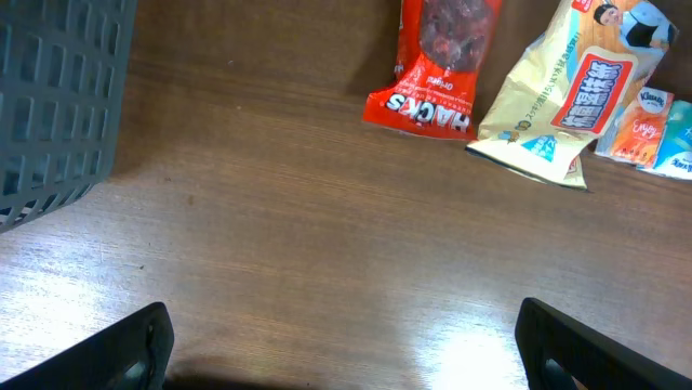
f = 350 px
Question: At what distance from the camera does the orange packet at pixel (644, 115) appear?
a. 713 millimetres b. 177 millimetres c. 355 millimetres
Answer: c

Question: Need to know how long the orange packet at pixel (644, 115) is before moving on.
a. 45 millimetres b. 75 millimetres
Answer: b

